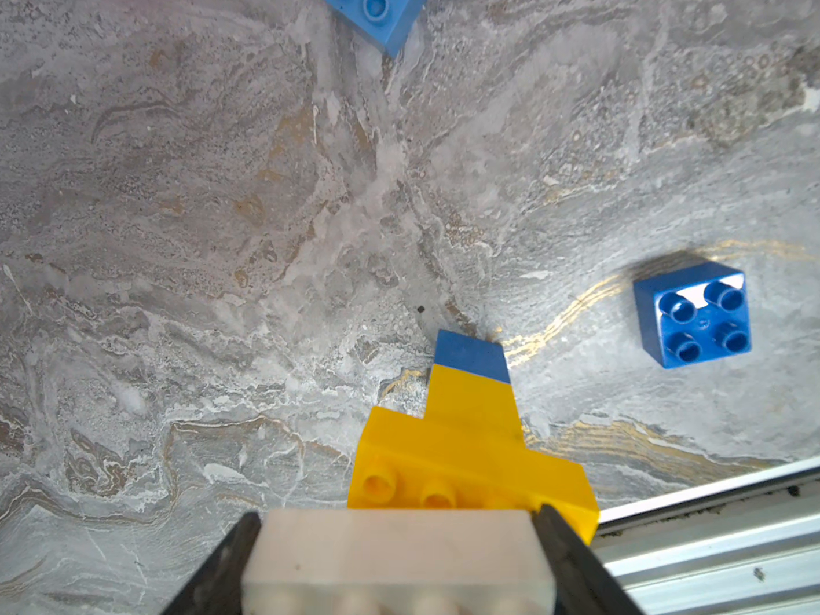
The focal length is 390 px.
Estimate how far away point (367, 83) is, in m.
0.168
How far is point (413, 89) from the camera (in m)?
0.165
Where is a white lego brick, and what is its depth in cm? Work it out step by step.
Location: (351, 577)
Edges: (242, 576), (552, 576)
Size in the image = 552 - 242 = 310 px
Real size: about 5.5 cm
Depth = focal length * real size / size in the image = 390 * 5.5 / 310 = 6.9 cm
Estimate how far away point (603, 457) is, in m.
0.196
